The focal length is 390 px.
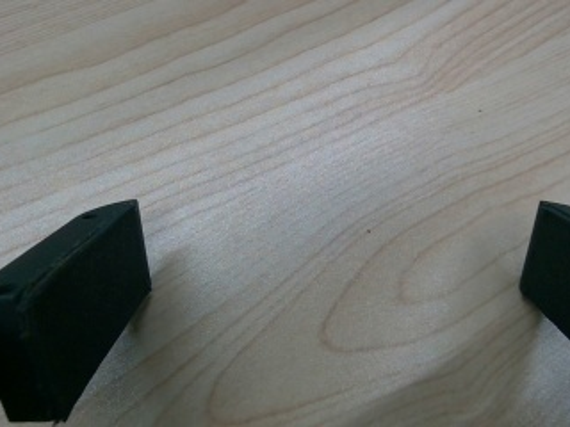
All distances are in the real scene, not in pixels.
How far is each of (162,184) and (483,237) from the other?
0.106 m

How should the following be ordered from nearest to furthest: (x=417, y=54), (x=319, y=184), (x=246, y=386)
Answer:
(x=246, y=386), (x=319, y=184), (x=417, y=54)

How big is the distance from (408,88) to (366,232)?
61mm

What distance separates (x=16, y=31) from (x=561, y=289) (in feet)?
0.677

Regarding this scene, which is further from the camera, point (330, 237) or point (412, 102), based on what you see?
point (412, 102)

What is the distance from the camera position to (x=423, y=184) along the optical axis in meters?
0.128

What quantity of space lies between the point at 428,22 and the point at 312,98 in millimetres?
64

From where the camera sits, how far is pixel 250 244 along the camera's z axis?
0.397ft

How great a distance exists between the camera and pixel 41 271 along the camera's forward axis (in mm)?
64

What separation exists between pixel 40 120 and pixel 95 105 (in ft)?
0.065

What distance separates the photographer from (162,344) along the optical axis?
110 millimetres

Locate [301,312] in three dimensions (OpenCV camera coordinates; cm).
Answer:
(0.5, 2.9, 11.2)

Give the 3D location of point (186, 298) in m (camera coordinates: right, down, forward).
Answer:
(-0.029, 0.025, 0.115)

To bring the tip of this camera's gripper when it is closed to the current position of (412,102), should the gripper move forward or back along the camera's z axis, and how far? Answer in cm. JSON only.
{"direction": "forward", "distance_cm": 2.9}

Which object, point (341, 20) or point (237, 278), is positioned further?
point (341, 20)

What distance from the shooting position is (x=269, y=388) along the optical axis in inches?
4.08

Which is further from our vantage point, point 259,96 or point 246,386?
point 259,96

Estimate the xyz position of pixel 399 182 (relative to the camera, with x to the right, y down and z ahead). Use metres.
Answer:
(0.039, -0.011, 0.129)

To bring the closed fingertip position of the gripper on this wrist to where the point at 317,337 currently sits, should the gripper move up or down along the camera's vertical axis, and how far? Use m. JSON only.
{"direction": "down", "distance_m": 0.027}

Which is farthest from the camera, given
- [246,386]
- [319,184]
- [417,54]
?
[417,54]

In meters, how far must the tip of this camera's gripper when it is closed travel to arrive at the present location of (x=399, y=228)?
0.024

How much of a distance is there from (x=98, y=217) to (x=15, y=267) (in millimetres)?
20

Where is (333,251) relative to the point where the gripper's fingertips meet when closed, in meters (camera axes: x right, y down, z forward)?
(0.000, 0.004, 0.006)

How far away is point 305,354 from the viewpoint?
4.21 inches

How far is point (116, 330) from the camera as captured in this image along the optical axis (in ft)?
0.269

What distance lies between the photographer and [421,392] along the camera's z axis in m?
0.102

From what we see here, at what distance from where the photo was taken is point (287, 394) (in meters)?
0.103
